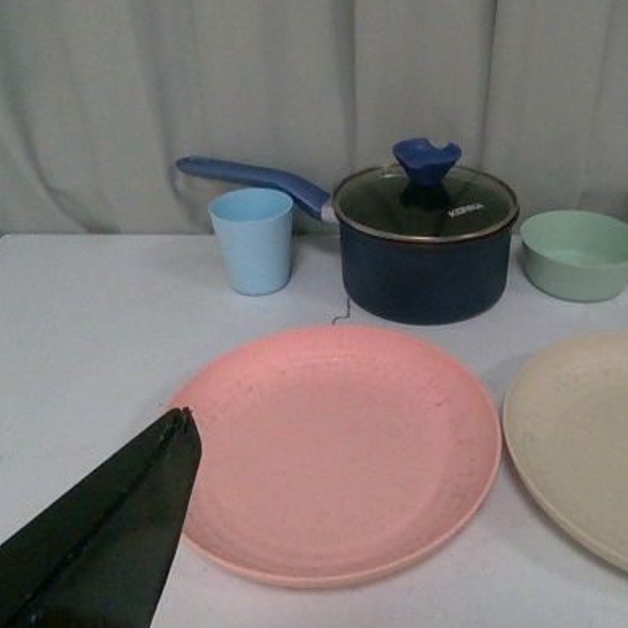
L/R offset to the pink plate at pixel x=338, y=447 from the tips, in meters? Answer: Left: 0.044 meters.
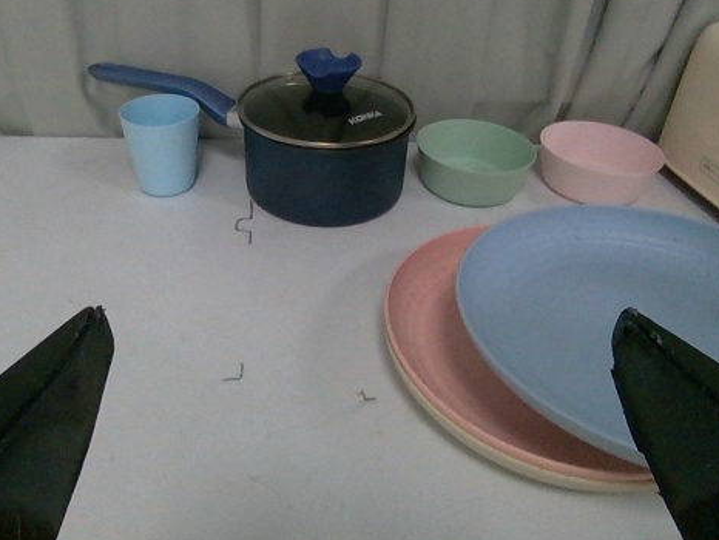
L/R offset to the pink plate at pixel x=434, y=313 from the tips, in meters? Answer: Right: 0.095 meters.
